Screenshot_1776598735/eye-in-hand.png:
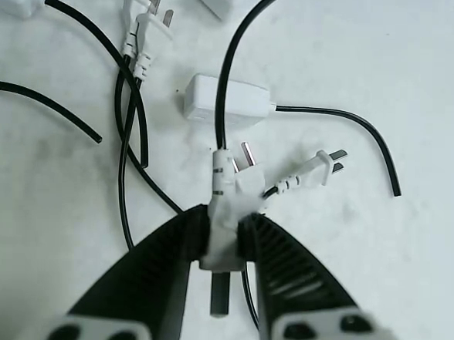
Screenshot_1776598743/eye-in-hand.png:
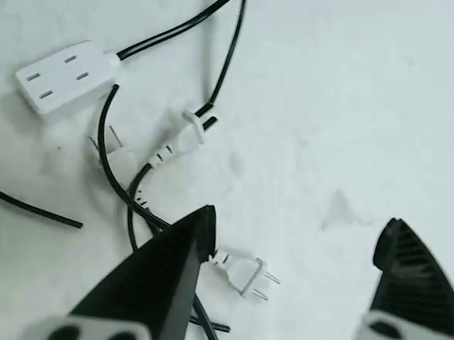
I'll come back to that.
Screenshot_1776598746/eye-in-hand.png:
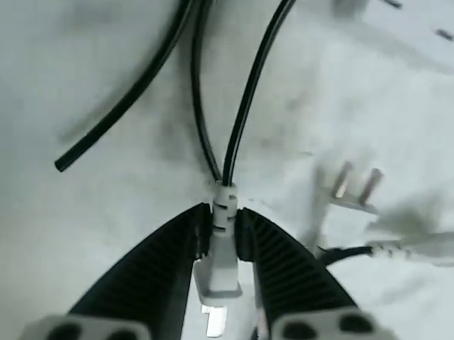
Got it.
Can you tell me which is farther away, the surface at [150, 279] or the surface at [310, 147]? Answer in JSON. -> {"result": "surface at [310, 147]"}
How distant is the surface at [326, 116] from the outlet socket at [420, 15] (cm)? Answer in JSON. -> {"result_cm": 4.5}
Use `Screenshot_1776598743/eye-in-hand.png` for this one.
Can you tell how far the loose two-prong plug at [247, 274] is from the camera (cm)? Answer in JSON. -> {"result_cm": 21.6}
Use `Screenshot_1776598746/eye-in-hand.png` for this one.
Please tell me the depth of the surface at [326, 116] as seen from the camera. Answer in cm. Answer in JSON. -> {"result_cm": 13.7}
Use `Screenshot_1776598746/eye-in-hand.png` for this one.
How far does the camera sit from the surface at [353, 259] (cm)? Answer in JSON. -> {"result_cm": 15.6}
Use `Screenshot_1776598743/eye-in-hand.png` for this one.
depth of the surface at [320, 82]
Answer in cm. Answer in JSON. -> {"result_cm": 26.2}
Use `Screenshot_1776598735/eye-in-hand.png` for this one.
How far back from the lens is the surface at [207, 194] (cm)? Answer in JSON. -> {"result_cm": 21.7}
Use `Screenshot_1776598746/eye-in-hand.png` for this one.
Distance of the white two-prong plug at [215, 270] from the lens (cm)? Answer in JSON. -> {"result_cm": 12.5}
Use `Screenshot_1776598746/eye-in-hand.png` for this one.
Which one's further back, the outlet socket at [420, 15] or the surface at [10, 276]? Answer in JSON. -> {"result": "surface at [10, 276]"}
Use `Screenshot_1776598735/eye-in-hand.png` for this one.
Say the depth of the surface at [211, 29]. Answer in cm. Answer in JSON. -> {"result_cm": 24.3}
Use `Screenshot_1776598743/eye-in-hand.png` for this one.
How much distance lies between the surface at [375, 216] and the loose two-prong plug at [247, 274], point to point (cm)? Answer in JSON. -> {"result_cm": 10.5}
